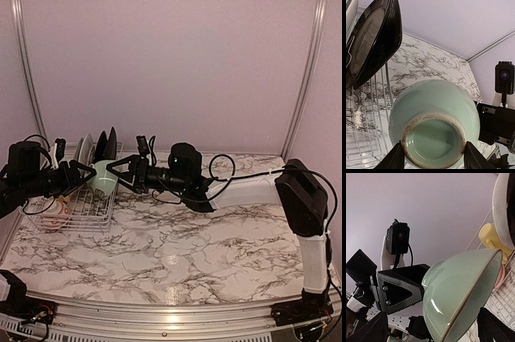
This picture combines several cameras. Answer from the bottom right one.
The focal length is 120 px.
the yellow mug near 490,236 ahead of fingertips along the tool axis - 23.2 centimetres
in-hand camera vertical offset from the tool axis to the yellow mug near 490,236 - 0.4 centimetres up
